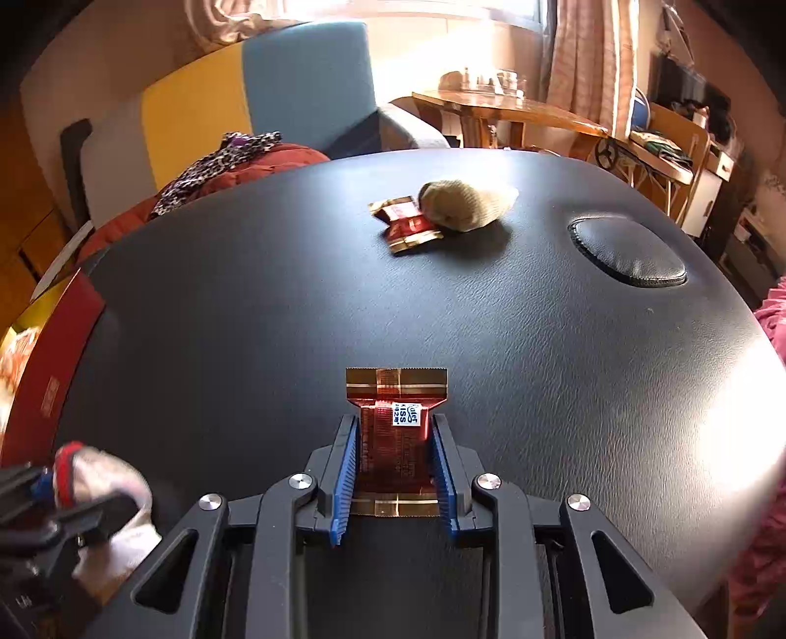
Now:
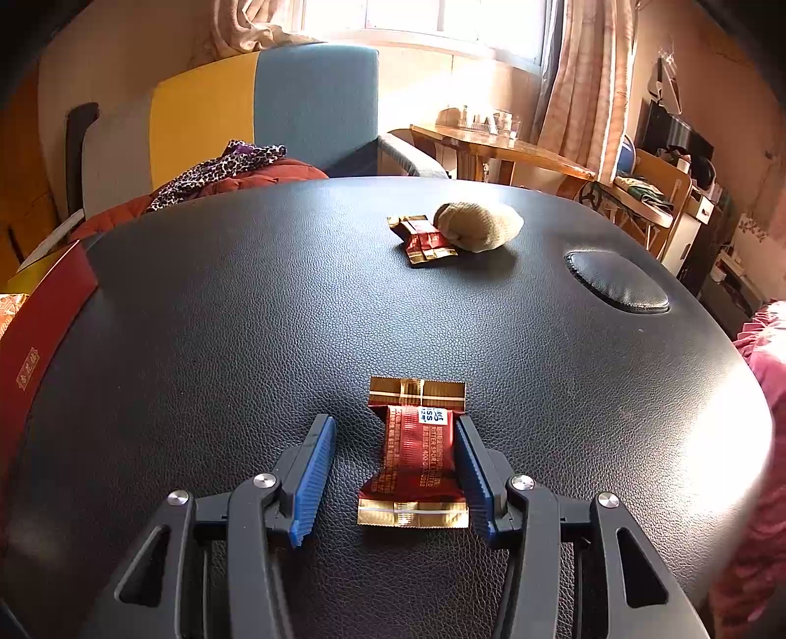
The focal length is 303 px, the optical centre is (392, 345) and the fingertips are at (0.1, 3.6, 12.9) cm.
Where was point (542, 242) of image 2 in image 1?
[540, 214]
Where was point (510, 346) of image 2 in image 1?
[495, 337]
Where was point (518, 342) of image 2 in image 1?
[506, 329]
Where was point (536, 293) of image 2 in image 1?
[529, 273]
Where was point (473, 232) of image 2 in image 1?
[458, 211]
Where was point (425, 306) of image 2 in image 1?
[405, 298]
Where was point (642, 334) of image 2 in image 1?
[651, 314]
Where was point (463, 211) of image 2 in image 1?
[446, 190]
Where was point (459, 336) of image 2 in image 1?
[440, 329]
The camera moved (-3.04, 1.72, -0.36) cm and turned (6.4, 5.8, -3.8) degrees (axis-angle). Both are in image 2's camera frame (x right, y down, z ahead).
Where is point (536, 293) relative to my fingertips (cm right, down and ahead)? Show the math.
In image 1: (529, 273)
Lens distortion: small
Without the rotation = (529, 273) rotated by (-6.4, -5.8, 3.8) degrees = (495, 318)
Parallax in x = 495 − 536 = -41 px
Pixels from centre = 495 − 392 = 103 px
Depth = (focal length × move right − pixels from centre × move ahead) / parallax = (303 × (-3.04) − 103 × (-0.36)) / (-41) = (-921.12 − (-37.08)) / (-41) = -884.04 / (-41) = 21.6 cm
Right of the camera ≈ 11.3 cm
Down from the camera ≈ -4.1 cm
Offset = (right, down, depth) − fingertips = (11.3, -4.1, 21.6) − (0.1, 3.6, 12.9) = (11.2, -7.7, 8.7) cm
Between the fingers? no
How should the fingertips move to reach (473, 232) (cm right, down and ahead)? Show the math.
In image 1: (458, 211)
Lens distortion: small
Without the rotation = (458, 211) rotated by (-6.4, -5.8, 3.8) degrees = (432, 255)
Parallax in x = 432 − 473 = -41 px
Pixels from centre = 432 − 392 = 40 px
Depth = (focal length × move right − pixels from centre × move ahead) / parallax = (303 × (-3.04) − 40 × (-0.36)) / (-41) = (-921.12 − (-14.4)) / (-41) = -906.72 / (-41) = 22.1 cm
Right of the camera ≈ 6.4 cm
Down from the camera ≈ -8.9 cm
Offset = (right, down, depth) − fingertips = (6.4, -8.9, 22.1) − (0.1, 3.6, 12.9) = (6.3, -12.5, 9.2) cm
Between the fingers? no
